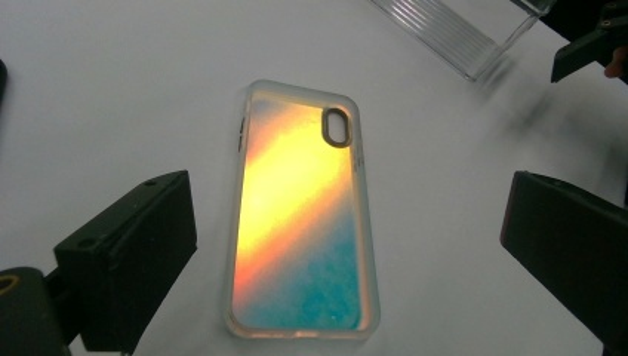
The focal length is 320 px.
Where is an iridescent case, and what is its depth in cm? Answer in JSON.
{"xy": [304, 285], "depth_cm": 15.9}
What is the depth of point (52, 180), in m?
0.15
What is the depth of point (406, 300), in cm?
17.3
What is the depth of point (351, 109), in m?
0.23
